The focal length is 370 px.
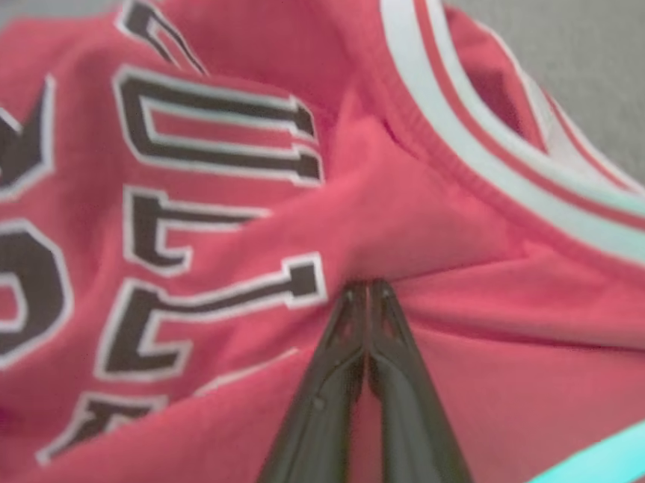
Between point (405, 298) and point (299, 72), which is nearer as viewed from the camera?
point (405, 298)

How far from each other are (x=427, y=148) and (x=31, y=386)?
0.12 metres

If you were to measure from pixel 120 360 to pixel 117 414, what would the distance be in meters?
0.01

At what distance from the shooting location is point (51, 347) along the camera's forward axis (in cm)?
9.2

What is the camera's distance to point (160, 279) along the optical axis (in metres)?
0.10

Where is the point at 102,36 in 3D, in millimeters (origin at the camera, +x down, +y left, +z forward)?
(-54, 58, 105)

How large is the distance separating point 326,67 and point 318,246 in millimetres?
63

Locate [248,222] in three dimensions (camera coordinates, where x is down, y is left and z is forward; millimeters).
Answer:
(-5, 20, 105)

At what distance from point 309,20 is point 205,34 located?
3.5 cm

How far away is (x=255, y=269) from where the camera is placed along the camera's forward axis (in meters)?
0.10

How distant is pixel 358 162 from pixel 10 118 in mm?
107

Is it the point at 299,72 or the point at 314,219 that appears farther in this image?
the point at 299,72

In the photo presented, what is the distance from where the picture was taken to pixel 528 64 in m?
0.14

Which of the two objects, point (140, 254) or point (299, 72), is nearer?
point (140, 254)

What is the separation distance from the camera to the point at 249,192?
113 millimetres

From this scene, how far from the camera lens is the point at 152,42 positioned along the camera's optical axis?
11.2cm

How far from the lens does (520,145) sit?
9.8 centimetres

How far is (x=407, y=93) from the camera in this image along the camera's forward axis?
106 mm

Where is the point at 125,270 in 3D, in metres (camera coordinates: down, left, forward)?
(0.008, 0.051, 0.101)

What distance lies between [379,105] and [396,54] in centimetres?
1.5

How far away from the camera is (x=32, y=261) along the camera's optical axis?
0.10 m
